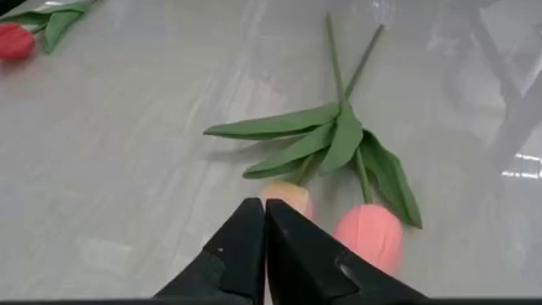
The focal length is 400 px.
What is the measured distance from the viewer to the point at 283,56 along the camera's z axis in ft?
1.222

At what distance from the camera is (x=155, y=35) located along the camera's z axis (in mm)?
374

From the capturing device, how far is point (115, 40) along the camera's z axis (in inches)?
14.16

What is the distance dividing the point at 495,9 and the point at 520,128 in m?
0.250

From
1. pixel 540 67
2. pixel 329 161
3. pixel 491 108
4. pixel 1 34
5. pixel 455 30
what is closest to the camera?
pixel 329 161

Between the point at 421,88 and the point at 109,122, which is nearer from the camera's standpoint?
the point at 109,122

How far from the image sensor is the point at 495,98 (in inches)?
14.16

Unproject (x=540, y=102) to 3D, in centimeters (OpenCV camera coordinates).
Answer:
(22.6, -4.3, 36.2)

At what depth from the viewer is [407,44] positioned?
419mm

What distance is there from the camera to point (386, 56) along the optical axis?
39.4 centimetres

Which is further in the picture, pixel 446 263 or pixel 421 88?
pixel 421 88

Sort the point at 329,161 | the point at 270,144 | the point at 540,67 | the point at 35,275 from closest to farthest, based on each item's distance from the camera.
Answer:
1. the point at 35,275
2. the point at 329,161
3. the point at 270,144
4. the point at 540,67

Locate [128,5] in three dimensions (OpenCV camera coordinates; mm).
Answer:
(-155, -159, 416)

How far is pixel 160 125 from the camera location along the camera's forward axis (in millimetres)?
277

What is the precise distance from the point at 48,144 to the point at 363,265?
243 mm

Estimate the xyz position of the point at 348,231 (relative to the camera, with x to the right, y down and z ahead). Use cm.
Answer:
(3.8, 3.9, 20.7)

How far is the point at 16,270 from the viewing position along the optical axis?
0.183 meters

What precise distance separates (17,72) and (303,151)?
24.0 centimetres

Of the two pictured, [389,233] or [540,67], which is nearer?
[389,233]

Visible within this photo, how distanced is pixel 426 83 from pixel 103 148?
0.901 ft

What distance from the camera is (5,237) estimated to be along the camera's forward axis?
196mm

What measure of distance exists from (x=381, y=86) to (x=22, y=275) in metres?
0.297

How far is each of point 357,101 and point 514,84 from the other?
0.155 metres
